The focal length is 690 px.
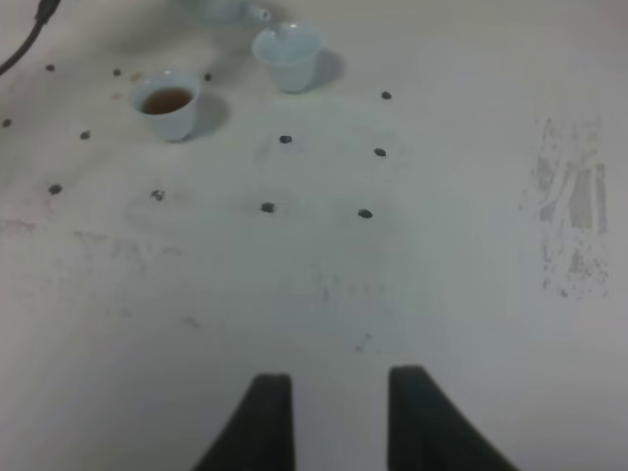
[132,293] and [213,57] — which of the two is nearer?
[132,293]

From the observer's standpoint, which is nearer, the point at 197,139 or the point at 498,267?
the point at 498,267

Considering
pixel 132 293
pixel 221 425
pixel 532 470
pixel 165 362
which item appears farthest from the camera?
pixel 132 293

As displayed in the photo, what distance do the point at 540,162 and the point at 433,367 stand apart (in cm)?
19.3

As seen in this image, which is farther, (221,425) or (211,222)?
(211,222)

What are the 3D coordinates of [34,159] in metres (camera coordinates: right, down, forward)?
(-0.227, -0.062, 0.563)

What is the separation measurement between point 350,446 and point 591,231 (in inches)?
8.71

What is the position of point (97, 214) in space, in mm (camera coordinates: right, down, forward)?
(-162, -16, 517)

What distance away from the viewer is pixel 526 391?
1.308 ft

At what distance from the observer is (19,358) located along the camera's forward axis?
1.449 feet

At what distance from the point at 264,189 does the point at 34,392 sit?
0.209 meters

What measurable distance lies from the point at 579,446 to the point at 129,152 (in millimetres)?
499

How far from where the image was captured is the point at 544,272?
45.0cm

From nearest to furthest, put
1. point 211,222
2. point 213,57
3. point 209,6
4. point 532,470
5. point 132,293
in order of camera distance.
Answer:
point 532,470
point 132,293
point 211,222
point 209,6
point 213,57

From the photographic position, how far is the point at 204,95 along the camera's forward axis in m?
0.599

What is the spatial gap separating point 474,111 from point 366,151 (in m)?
0.097

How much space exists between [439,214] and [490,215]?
3.5 cm

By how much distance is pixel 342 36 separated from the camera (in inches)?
25.16

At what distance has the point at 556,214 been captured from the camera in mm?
481

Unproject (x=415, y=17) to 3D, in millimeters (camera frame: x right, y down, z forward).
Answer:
(96, -205, 650)

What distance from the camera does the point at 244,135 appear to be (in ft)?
1.841

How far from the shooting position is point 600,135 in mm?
528

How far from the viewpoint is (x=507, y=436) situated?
38.2 centimetres
